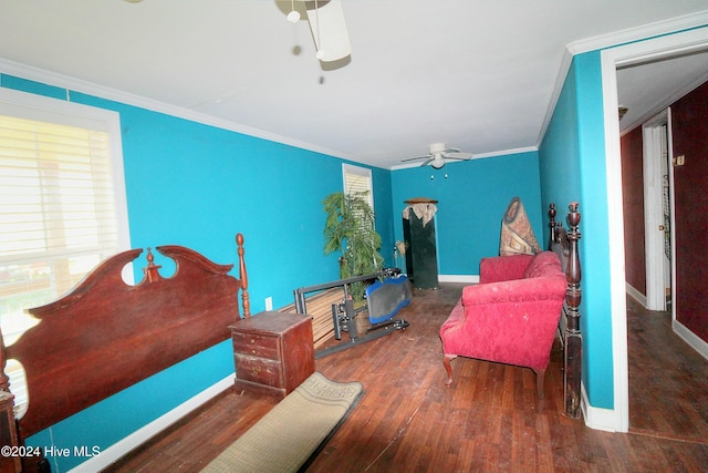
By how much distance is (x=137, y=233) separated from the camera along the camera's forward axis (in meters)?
2.13

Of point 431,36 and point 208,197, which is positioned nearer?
point 431,36

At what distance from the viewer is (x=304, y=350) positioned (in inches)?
102

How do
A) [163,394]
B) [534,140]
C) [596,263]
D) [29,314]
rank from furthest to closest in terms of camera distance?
[534,140] → [163,394] → [596,263] → [29,314]

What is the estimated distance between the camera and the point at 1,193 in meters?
1.58

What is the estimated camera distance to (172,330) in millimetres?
2143

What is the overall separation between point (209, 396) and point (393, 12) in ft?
9.60

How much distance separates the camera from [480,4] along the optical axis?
139cm

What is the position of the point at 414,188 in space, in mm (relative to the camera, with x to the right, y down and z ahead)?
(1214, -958, 6230)

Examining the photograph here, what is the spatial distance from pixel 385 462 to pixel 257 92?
8.24 feet

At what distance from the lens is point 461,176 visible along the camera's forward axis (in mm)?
5785

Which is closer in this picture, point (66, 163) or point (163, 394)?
point (66, 163)

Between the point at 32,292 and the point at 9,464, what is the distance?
0.84 m

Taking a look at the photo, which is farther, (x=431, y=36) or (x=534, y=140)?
(x=534, y=140)

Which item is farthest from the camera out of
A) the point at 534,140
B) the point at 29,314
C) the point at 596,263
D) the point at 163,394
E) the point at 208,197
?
the point at 534,140

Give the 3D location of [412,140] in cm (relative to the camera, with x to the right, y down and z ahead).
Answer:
(75, -125, 400)

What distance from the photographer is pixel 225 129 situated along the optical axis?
282 centimetres

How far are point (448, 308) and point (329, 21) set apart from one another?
13.2ft

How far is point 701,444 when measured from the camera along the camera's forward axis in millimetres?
1686

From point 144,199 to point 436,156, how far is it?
11.4 ft

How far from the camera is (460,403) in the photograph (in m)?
2.25

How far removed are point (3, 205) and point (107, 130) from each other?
2.33 ft

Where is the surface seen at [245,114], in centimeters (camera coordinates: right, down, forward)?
(-94, -105, 266)
